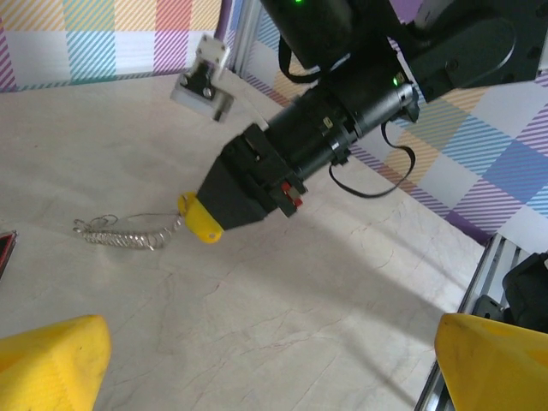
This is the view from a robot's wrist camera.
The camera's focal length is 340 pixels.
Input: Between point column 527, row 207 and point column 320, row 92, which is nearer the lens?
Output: point column 320, row 92
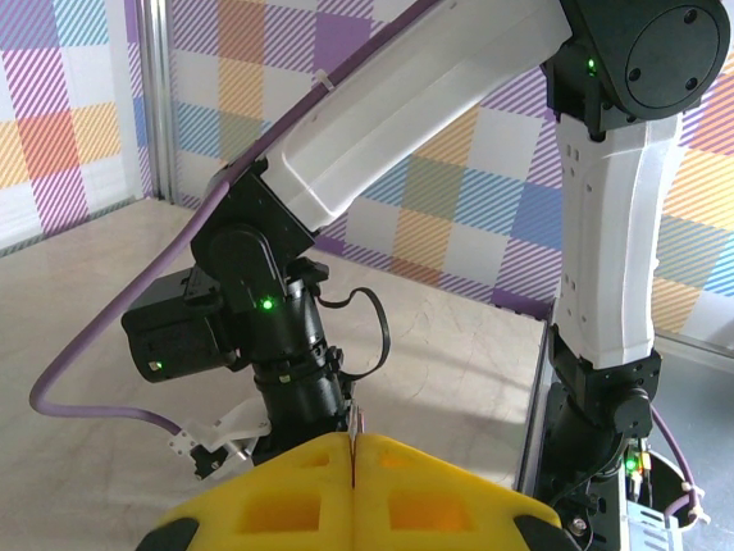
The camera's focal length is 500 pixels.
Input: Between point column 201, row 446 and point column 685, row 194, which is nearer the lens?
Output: point column 201, row 446
